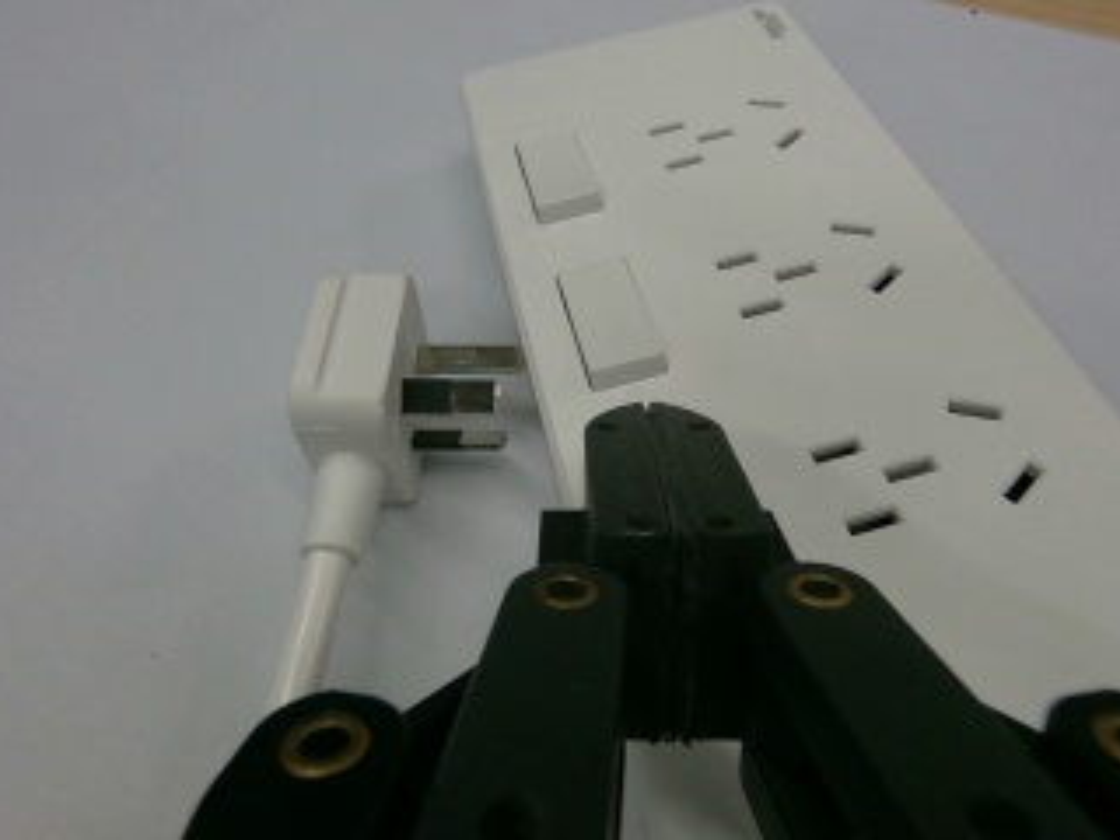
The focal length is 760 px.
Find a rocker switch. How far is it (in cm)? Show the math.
Position in the image: (614, 323)
Edges: (576, 333), (646, 310)
Apparent size = sqrt((646 - 576)^2 + (333 - 310)^2) = 74 px
Real size ≈ 1.3 cm
Depth = focal length * real size / apparent size = 760 * 1.3 / 74 = 13.4 cm
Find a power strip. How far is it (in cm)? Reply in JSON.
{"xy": [890, 351], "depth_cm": 12.8}
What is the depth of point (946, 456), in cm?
11.6
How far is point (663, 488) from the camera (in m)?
0.084
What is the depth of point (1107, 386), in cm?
15.0
